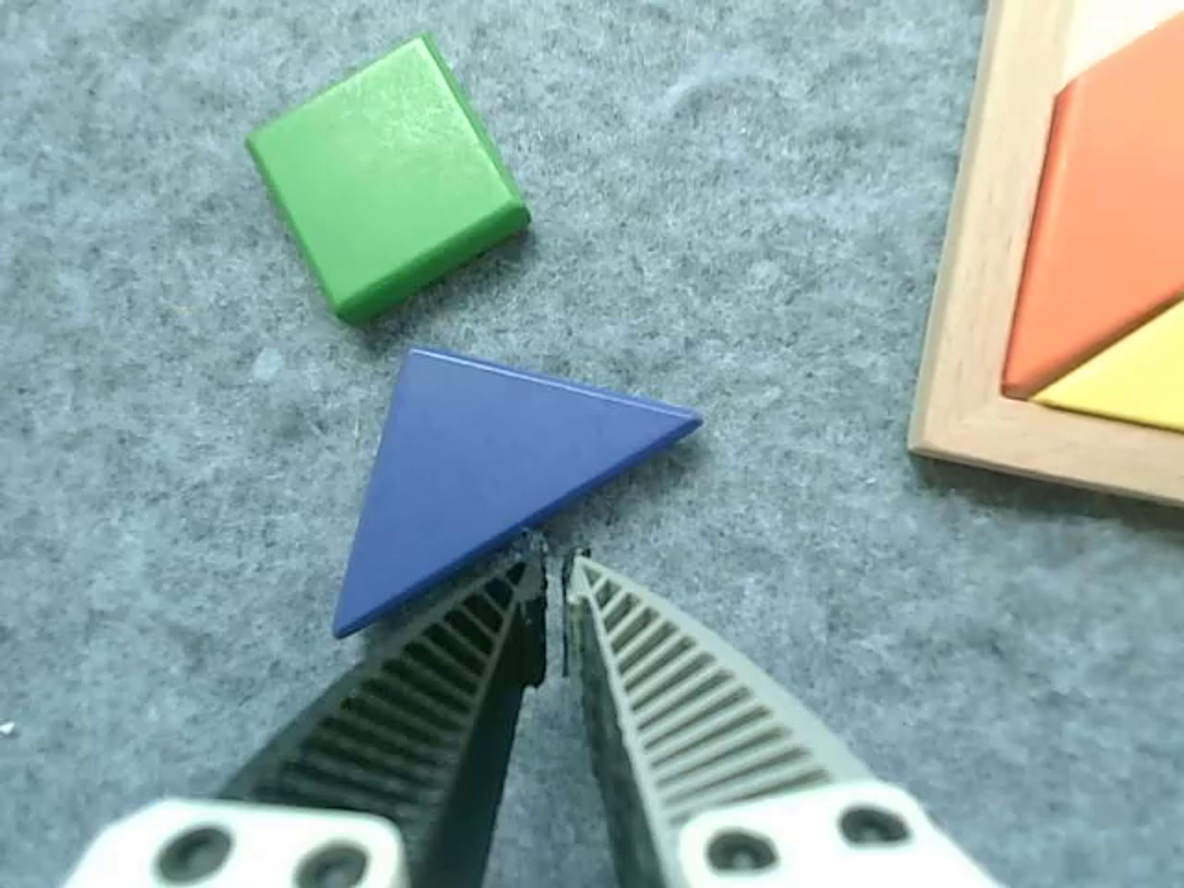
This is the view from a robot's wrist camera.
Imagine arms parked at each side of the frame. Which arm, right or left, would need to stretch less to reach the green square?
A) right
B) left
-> B
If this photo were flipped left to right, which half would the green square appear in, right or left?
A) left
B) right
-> B
